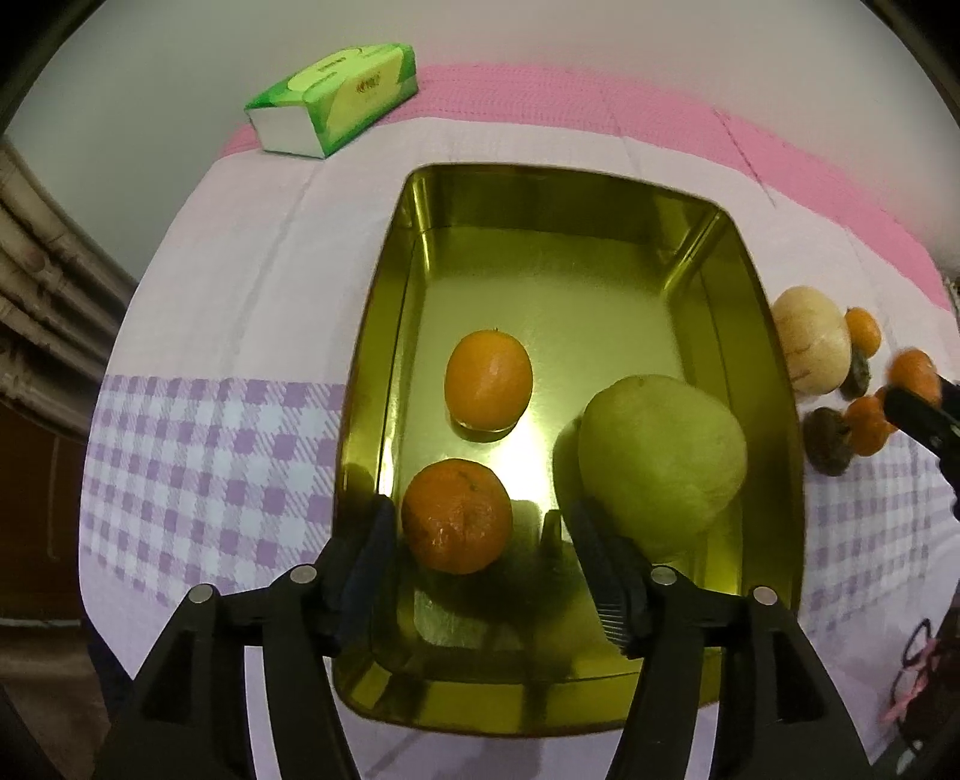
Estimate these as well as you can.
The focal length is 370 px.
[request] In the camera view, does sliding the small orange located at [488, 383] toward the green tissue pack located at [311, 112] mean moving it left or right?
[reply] left
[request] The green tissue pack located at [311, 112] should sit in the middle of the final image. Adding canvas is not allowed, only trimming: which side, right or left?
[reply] right
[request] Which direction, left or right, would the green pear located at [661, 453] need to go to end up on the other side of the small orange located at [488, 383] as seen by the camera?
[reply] left
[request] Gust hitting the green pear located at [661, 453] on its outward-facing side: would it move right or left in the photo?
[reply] left
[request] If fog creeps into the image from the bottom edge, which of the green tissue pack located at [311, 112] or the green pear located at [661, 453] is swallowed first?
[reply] the green pear
